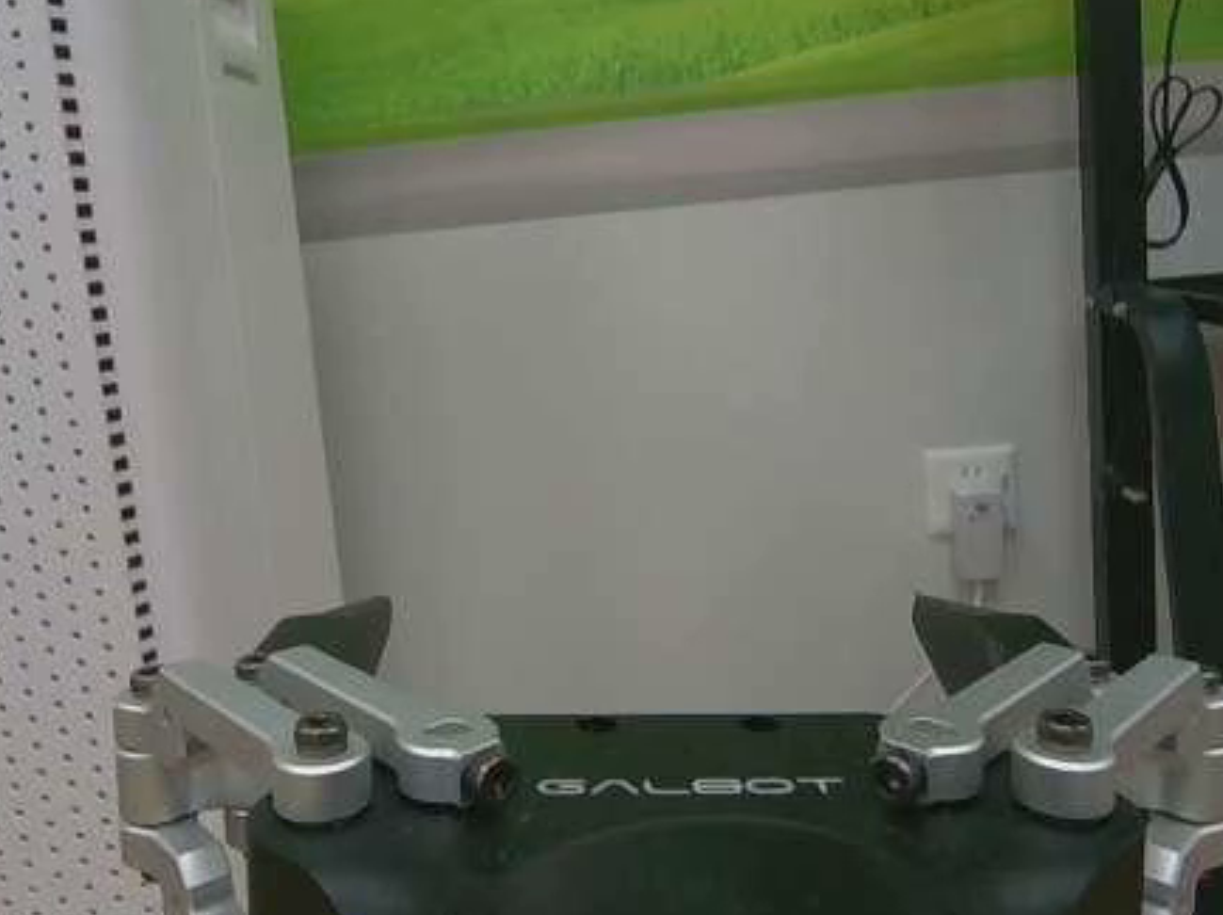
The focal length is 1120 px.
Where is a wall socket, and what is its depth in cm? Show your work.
Pixel: (953, 467)
Edges: (928, 491), (1016, 487)
Size in pixels = √((1016 − 928)² + (491 − 487)²) = 88 px
Real size ≈ 8.0 cm
Depth = focal length × real size / size in pixels = 1120 × 8.0 / 88 = 101.8 cm
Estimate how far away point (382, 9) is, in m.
1.022
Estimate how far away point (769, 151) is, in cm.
102.1
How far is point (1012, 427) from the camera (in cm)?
104.4
